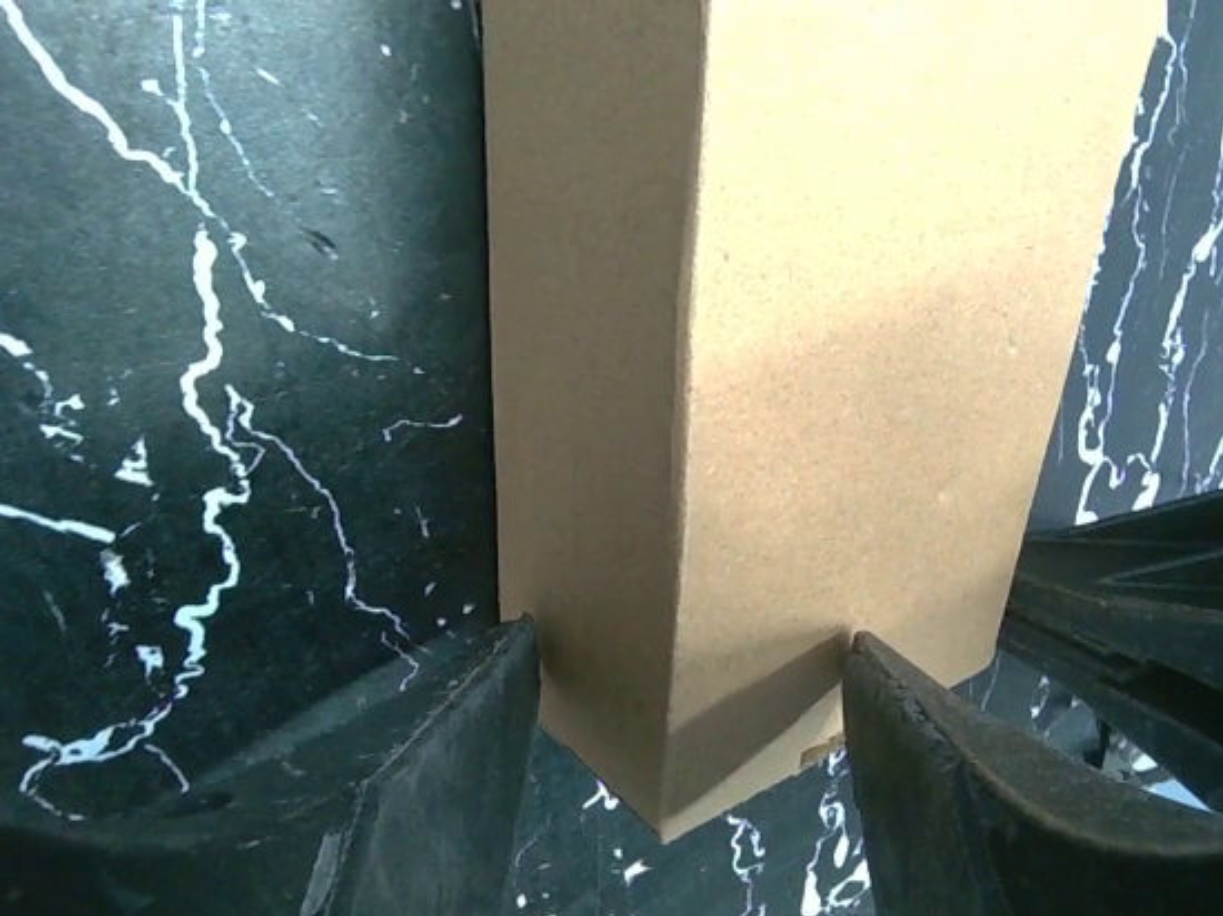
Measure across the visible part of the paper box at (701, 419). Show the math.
Actual span ≈ 9.9 cm
Edge pixels: (496, 419), (1050, 419)
Span in pixels = 1050 - 496 = 554 px
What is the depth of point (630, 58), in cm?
9.6
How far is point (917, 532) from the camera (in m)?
0.147
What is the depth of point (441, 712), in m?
0.101
